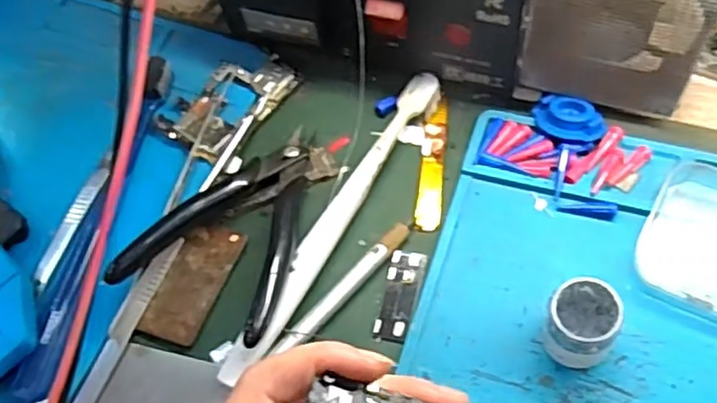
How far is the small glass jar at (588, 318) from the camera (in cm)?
28.2
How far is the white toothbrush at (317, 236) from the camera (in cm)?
32.2
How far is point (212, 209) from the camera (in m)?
0.302
